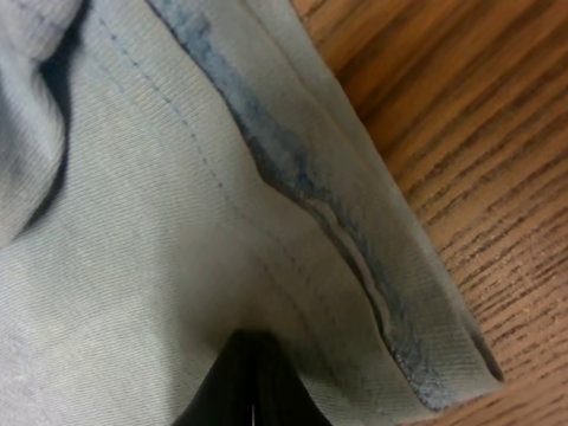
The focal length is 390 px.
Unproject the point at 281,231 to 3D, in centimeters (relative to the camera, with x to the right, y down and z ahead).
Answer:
(-0.1, 0.4, 8.2)

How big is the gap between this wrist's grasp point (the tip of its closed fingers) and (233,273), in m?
0.022

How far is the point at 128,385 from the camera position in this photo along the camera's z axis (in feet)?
0.328

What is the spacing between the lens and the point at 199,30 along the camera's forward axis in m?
0.071

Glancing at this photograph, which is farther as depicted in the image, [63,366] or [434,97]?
[63,366]

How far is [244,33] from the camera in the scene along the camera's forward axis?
0.072 m

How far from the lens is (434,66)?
73 millimetres

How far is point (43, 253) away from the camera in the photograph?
0.091 m

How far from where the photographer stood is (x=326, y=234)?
0.082 metres

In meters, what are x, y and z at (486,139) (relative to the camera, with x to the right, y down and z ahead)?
(0.038, -0.014, 0.076)

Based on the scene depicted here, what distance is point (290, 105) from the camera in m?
0.075

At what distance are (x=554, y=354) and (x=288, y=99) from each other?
8.0 cm

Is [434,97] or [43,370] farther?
[43,370]

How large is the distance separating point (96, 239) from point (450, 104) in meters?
0.081

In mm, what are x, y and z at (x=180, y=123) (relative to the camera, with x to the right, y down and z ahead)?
(-21, -18, 76)

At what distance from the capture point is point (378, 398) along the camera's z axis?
0.301 ft

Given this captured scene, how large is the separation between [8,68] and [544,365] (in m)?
0.132

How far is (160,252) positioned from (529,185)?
78mm

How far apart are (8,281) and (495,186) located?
117 millimetres

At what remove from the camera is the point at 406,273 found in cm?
8.4

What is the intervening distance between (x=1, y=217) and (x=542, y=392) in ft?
0.431

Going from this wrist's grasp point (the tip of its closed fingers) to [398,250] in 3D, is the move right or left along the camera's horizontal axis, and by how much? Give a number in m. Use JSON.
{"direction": "right", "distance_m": 0.032}

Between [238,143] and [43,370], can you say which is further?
[43,370]

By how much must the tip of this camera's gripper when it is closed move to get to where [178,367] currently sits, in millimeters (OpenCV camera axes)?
(-19, 5, 1)
